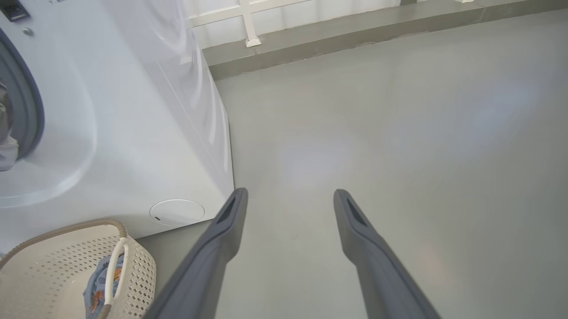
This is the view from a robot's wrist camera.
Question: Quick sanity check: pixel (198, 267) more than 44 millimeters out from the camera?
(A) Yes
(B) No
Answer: (A)

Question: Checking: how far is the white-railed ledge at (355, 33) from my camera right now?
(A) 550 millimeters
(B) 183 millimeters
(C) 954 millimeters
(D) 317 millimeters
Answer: (C)

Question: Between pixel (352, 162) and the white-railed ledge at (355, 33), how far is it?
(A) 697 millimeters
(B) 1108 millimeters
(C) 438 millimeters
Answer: (A)

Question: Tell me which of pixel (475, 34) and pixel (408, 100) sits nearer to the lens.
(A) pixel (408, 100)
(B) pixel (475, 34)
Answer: (A)

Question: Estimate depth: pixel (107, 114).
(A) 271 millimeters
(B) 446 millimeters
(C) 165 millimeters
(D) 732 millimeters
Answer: (A)

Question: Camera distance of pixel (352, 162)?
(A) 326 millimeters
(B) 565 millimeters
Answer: (B)

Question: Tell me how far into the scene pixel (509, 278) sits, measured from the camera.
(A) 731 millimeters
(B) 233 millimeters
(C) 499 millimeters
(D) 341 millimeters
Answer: (D)

